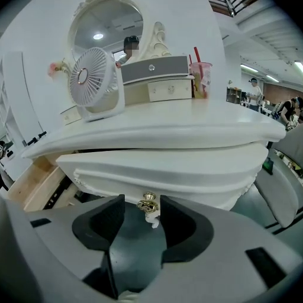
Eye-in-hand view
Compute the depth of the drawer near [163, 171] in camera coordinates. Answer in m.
Maybe 0.096 meters.

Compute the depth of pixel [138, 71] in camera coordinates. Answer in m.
Maybe 0.238 meters.

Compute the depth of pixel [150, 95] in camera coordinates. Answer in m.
Maybe 0.329 meters.

